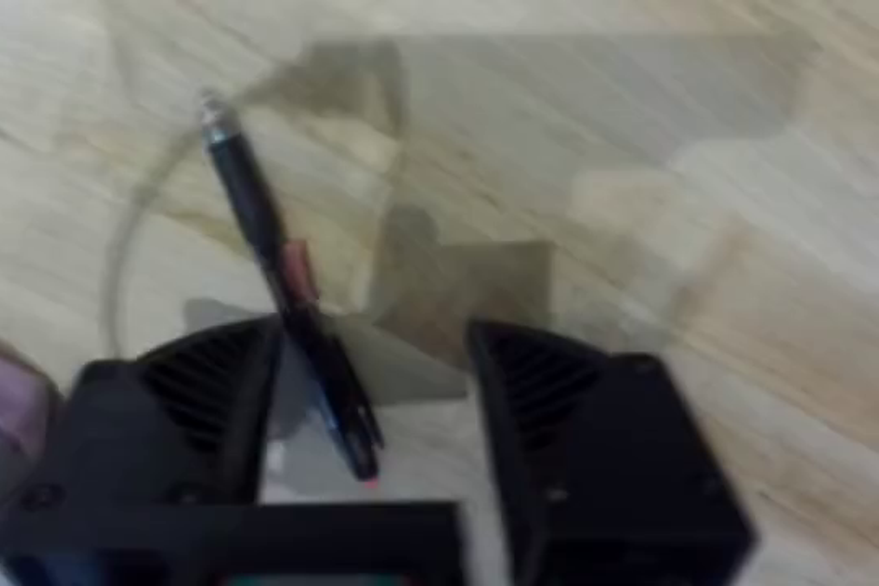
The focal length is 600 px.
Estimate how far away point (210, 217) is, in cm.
19.8
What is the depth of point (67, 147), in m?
0.192
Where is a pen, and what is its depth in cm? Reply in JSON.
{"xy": [345, 407], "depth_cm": 20.7}
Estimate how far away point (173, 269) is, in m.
0.202
